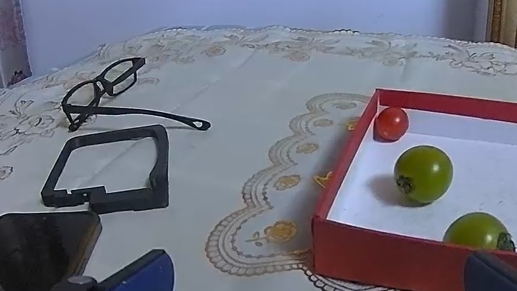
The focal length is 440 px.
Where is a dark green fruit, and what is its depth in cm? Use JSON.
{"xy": [423, 170], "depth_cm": 24.9}
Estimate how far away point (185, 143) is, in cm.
34.2
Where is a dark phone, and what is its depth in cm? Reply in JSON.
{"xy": [28, 251], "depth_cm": 19.8}
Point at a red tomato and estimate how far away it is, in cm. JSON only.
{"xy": [390, 125], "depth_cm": 33.3}
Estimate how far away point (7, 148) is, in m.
0.329
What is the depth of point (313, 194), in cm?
27.5
